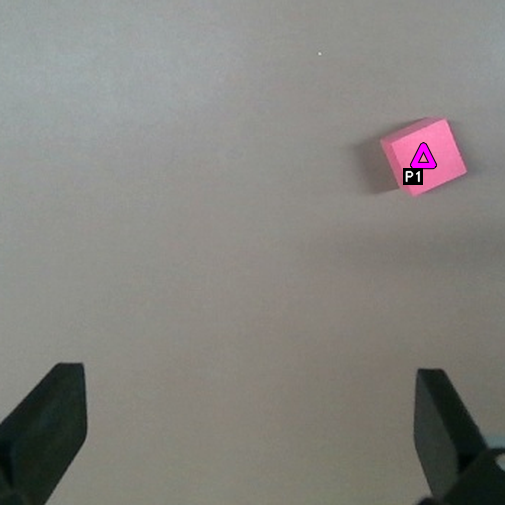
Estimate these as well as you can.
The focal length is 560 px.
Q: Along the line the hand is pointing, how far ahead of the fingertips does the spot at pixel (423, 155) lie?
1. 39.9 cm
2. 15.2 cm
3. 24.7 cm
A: 1.
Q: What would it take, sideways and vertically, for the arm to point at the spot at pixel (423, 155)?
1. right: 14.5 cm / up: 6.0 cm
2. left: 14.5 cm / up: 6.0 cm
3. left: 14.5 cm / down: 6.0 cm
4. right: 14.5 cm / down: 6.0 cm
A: 1.
